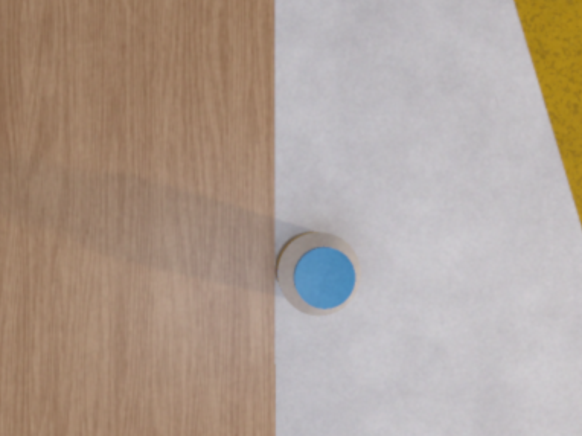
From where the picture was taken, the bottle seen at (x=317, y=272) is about 348 millimeters away.
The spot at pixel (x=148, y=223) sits 438 millimeters from the camera.
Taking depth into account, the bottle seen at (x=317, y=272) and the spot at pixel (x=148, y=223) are 135 millimeters apart.
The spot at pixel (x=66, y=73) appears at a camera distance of 436 millimeters.
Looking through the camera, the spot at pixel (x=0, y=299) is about 434 millimeters away.
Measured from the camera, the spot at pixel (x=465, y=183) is 449 millimeters away.
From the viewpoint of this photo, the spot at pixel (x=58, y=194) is 436 millimeters away.
